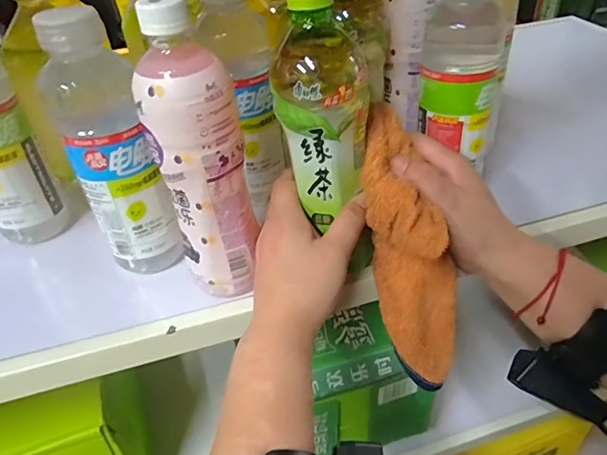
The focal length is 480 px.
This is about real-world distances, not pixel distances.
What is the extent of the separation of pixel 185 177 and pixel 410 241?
0.158 m

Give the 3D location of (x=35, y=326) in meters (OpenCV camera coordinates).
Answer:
(-0.319, 0.118, 0.579)

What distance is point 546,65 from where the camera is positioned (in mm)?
843

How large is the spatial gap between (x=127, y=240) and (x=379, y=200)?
0.683ft

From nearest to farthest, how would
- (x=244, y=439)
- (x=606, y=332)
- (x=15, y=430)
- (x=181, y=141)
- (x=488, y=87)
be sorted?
(x=244, y=439) < (x=181, y=141) < (x=606, y=332) < (x=488, y=87) < (x=15, y=430)

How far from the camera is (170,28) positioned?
0.914 ft

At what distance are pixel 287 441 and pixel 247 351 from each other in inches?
2.41

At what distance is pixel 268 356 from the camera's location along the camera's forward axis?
0.949ft

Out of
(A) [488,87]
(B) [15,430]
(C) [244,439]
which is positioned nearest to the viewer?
(C) [244,439]

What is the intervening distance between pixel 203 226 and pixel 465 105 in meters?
0.244

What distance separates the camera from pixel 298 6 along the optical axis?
0.959 ft

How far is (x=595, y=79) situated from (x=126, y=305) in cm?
82.9

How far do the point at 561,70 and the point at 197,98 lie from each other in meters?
0.776

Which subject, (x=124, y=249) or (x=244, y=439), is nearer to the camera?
(x=244, y=439)

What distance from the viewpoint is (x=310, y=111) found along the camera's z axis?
0.308 meters

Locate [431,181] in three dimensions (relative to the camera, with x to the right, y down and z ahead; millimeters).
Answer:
(93, -33, 342)

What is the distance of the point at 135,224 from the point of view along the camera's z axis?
38.4 cm

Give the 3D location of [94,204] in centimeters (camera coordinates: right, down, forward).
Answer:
(-16.2, -1.8, 37.7)

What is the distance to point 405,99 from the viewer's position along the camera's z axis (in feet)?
1.514

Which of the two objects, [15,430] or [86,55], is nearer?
[86,55]

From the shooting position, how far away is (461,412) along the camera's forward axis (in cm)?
66.0

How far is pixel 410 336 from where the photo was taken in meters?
0.371
